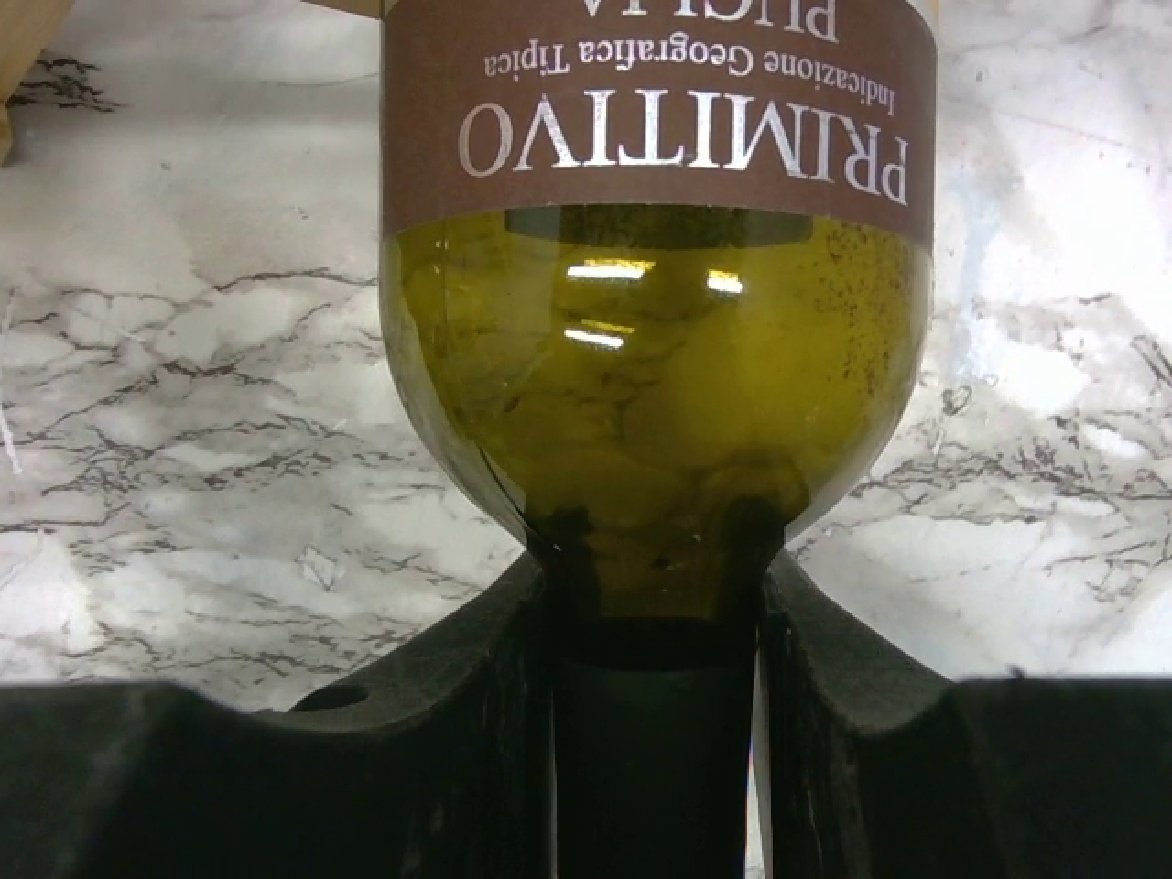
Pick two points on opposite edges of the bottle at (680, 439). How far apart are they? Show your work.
True size ≈ 6.1 cm
Edges: (423, 439), (887, 439)
Size in the image = 887 − 423 = 464 px
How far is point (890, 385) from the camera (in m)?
0.10
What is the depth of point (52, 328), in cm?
18.3
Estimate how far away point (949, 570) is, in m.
0.20
